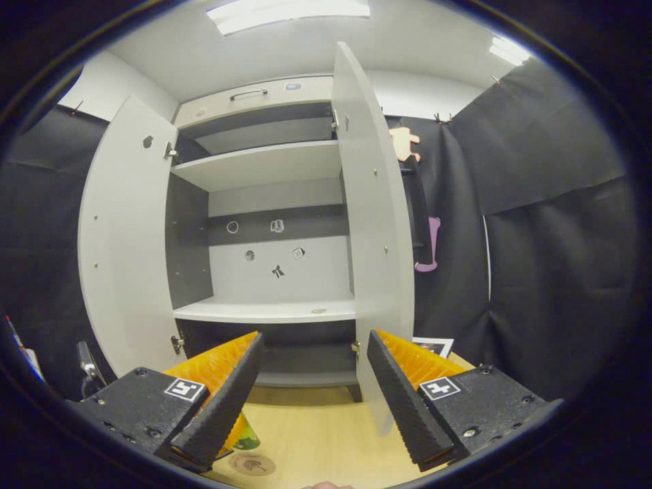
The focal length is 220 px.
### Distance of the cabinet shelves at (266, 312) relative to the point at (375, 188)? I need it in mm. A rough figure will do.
About 419 millimetres

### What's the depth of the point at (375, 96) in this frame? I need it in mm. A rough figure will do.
About 215 millimetres

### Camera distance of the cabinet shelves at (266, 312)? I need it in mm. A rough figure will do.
About 501 millimetres

